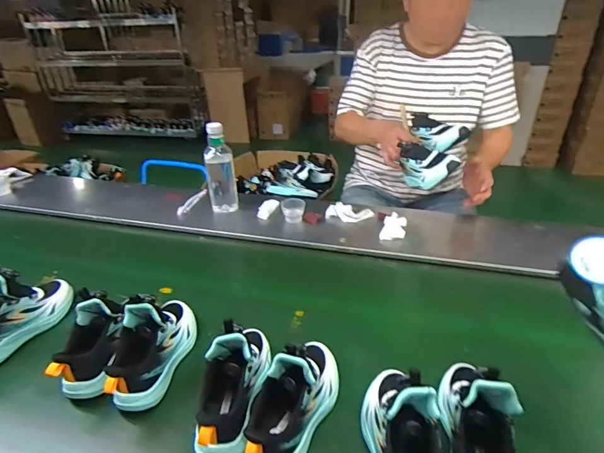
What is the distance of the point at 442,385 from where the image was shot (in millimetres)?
559

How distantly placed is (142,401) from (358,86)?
107.7cm

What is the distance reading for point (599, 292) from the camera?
35.5cm

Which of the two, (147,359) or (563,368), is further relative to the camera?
(563,368)

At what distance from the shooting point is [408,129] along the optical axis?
3.201 ft

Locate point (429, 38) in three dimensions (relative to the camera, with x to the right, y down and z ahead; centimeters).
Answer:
(37.1, -54.8, 109.1)

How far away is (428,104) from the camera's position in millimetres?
1187

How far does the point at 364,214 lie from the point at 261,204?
29.5 cm

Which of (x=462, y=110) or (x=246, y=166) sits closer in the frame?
(x=462, y=110)

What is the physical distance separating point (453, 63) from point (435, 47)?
71mm

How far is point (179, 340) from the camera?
62.5 centimetres

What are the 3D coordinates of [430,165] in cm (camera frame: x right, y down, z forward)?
(30.3, -14.4, 88.2)

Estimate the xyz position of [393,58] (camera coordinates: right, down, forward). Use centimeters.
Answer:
(29.0, -52.9, 117.8)

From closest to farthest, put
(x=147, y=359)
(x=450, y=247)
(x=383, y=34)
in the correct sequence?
(x=147, y=359), (x=450, y=247), (x=383, y=34)

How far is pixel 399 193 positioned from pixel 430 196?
0.336 ft

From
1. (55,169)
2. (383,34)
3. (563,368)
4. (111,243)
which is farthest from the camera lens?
(55,169)

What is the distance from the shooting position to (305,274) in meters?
0.876

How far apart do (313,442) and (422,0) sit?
1055mm

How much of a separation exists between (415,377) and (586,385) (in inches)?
14.48

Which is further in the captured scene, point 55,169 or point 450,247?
point 55,169

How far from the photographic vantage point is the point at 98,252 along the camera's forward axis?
37.29 inches

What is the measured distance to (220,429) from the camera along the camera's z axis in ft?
1.550

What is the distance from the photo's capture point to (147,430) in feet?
1.849
